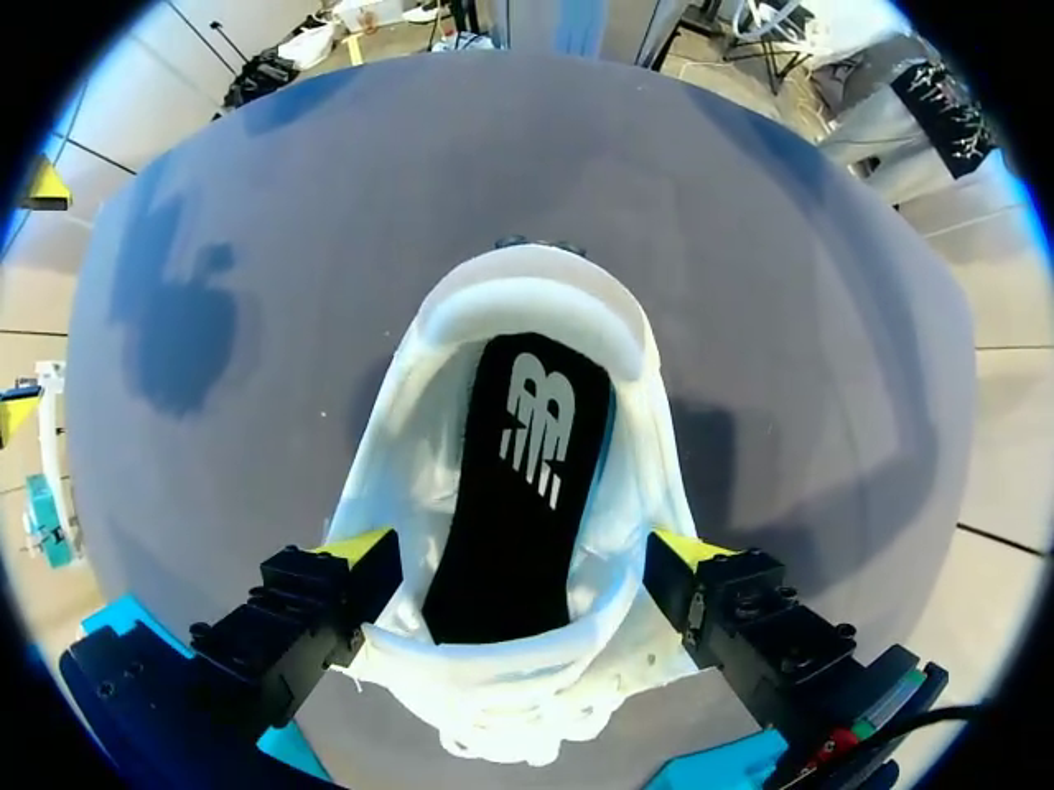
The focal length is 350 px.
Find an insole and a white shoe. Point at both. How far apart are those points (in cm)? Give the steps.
Insole: pixel (539, 404), depth ≈ 13.8 cm
White shoe: pixel (517, 453), depth ≈ 14.1 cm
Difference in the image plane ≈ 2.2 cm
Depth difference = 14.1 - 13.8 = 0.3 cm
Total distance = sqrt(difference in the image plane^2 + depth difference^2) = sqrt(2.2^2 + 0.3^2) = 2.2 cm
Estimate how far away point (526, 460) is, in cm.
14.1
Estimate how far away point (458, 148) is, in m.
0.175
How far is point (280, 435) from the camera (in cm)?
18.0
